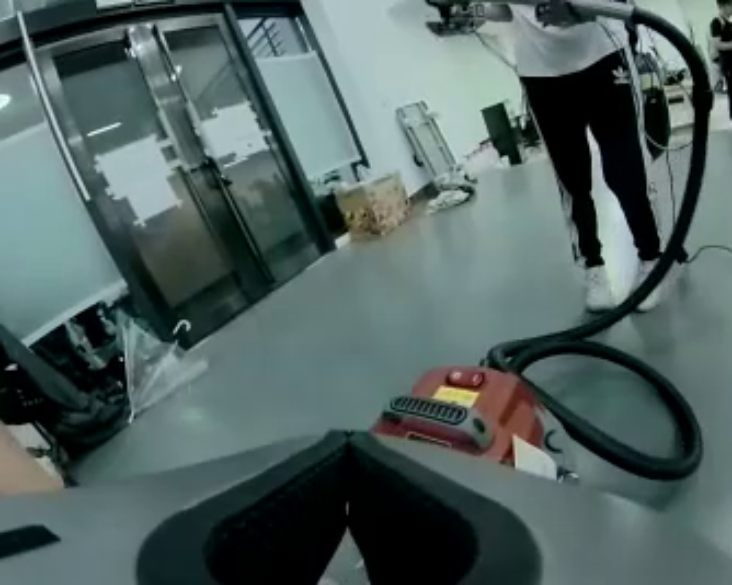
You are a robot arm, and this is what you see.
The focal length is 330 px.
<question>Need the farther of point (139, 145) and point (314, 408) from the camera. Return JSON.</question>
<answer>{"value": "point (139, 145)"}</answer>
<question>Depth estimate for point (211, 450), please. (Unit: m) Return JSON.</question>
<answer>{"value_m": 1.15}</answer>
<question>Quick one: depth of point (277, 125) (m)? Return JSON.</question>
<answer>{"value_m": 2.60}</answer>
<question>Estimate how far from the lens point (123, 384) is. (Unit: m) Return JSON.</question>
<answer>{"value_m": 1.80}</answer>
